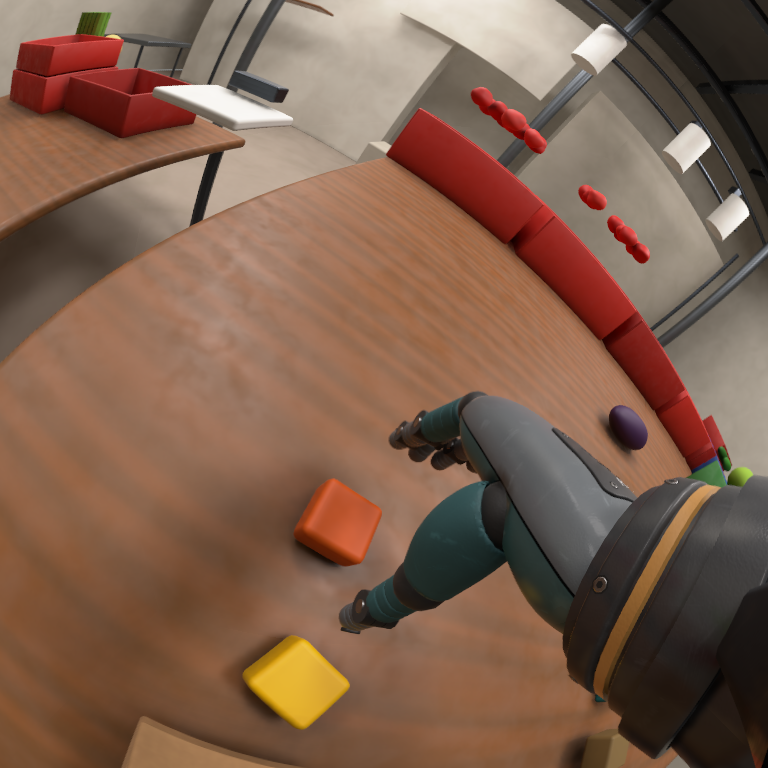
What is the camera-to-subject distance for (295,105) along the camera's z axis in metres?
2.981

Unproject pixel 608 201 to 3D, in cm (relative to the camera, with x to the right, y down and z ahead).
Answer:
(266.4, -216.6, 290.6)

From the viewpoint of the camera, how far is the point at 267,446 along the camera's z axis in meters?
0.247

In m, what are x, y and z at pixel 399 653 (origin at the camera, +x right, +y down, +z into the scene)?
(0.012, 0.211, 0.201)

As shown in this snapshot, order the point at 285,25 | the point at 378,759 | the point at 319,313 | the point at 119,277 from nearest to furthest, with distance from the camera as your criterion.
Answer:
the point at 378,759 < the point at 119,277 < the point at 319,313 < the point at 285,25

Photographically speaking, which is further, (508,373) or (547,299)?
(547,299)

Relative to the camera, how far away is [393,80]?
2603mm

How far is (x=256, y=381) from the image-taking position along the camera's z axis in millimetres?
272

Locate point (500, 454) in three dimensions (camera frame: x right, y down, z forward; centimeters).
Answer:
(3.6, 2.2, 9.8)

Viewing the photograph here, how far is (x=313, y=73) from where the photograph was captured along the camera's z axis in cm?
265.8

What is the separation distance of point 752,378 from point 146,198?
254.85 inches

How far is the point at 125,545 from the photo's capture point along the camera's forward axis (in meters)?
0.149

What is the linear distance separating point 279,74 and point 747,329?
7.308 metres

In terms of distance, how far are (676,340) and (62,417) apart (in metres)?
6.583

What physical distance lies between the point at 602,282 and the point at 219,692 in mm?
1458

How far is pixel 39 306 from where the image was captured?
768 mm

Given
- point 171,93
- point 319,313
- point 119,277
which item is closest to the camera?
point 119,277

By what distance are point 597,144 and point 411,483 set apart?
428.1cm

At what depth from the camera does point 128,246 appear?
3.754 feet

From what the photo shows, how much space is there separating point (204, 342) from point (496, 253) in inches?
36.84

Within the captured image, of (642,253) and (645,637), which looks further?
(642,253)

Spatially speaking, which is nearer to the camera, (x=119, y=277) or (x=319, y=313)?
(x=119, y=277)

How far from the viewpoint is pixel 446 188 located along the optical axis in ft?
3.347
